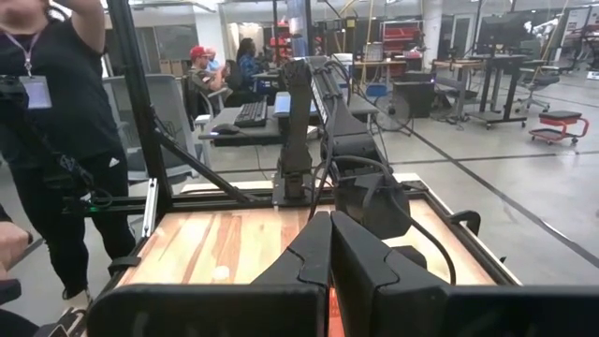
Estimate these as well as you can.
Camera distance of the table at (x=192, y=245)? Tell me briefly.
Answer: Roughly 2.3 ft.
am i right that the spot at pixel (x=159, y=49) is further from camera than the spot at pixel (x=204, y=249)
Answer: yes
What is the direct line distance between the spot at pixel (x=561, y=92) and the table at (x=192, y=245)? Tell me briefly.
Answer: 19.6 ft or so.
depth from camera for the spot at pixel (x=393, y=134)
Tell me briefly.
Answer: Maybe 14.2 ft.
Give me the range from the camera to the spot at pixel (x=155, y=229). Tell me briefly.
Answer: 2.5 ft.
The spot at pixel (x=568, y=201) vs the spot at pixel (x=139, y=269), which is nearer the lens? Tell me briefly.
Answer: Looks like the spot at pixel (x=139, y=269).
